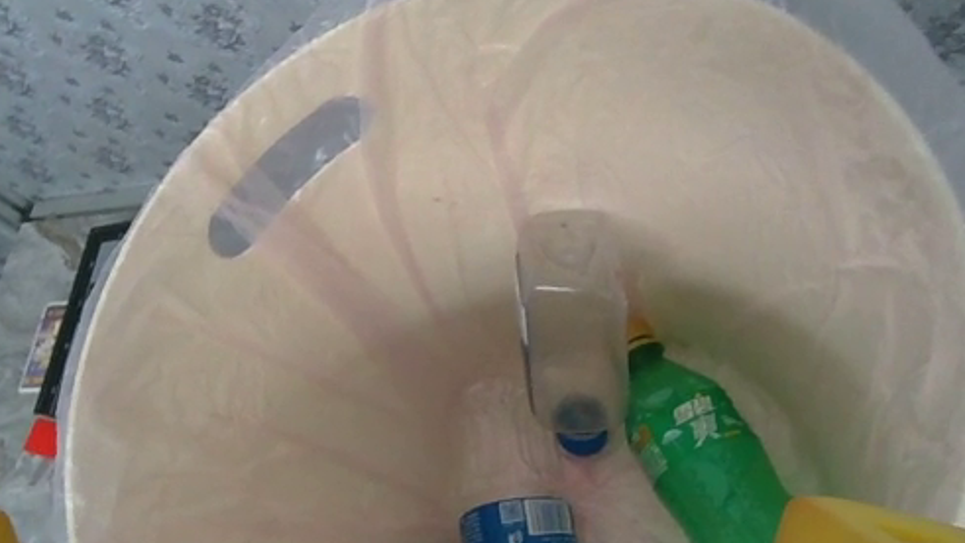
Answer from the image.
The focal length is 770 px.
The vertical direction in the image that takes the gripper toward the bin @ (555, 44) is up.
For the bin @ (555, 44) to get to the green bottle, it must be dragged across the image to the right.
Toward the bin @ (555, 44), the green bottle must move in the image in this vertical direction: up.
